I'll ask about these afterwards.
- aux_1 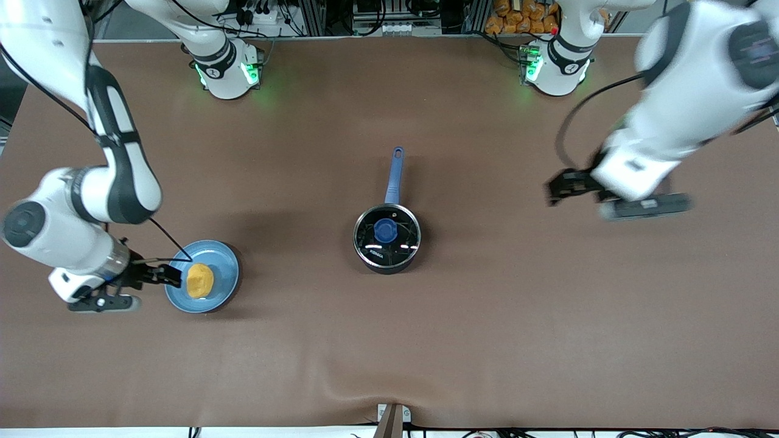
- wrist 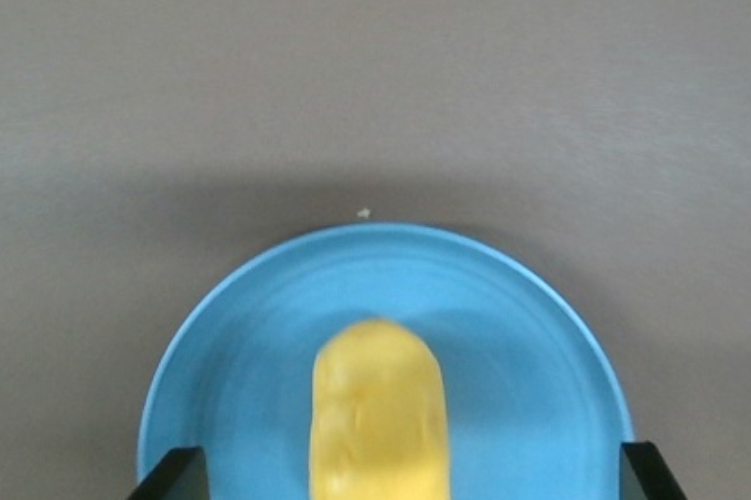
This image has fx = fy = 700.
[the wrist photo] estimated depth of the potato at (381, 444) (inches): 9.7
